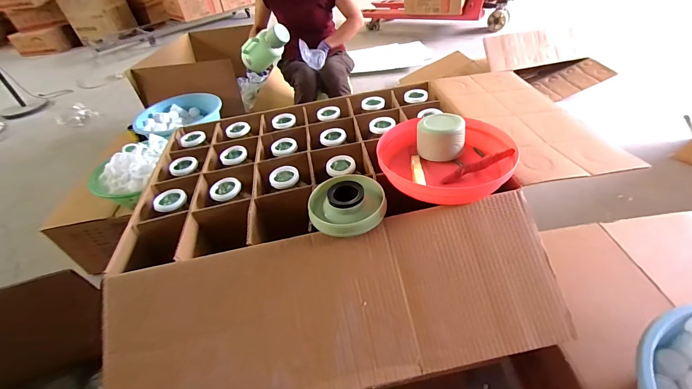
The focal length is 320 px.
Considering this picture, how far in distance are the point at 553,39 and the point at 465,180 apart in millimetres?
1937

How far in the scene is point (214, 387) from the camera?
44.3 centimetres

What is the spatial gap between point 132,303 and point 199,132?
1.388 feet

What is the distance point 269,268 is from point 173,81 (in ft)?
3.986

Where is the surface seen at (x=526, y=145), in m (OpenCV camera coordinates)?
(0.338, -0.092, 0.603)

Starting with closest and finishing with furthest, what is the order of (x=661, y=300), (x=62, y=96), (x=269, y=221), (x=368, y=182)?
(x=368, y=182), (x=269, y=221), (x=661, y=300), (x=62, y=96)

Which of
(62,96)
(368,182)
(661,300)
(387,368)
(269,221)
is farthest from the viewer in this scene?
(62,96)

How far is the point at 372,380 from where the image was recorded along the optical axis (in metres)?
0.442

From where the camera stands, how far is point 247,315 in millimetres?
471

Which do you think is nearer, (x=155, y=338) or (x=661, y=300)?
(x=155, y=338)

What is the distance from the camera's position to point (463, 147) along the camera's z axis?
57.9 centimetres

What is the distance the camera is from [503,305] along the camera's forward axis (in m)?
0.465

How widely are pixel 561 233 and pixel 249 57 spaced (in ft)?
4.112

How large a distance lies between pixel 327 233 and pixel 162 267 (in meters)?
0.249

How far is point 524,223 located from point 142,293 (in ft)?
1.886

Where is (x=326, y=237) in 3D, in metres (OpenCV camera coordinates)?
(-0.030, 0.067, 0.494)

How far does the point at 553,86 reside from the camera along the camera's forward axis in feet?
6.081

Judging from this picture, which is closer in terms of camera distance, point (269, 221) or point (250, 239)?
point (250, 239)

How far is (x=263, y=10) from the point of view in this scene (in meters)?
1.444

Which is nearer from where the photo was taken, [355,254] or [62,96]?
[355,254]

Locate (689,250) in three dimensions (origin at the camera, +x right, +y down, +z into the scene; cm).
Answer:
(84.2, 13.9, 79.1)

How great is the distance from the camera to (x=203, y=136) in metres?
0.758

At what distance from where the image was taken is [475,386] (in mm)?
837
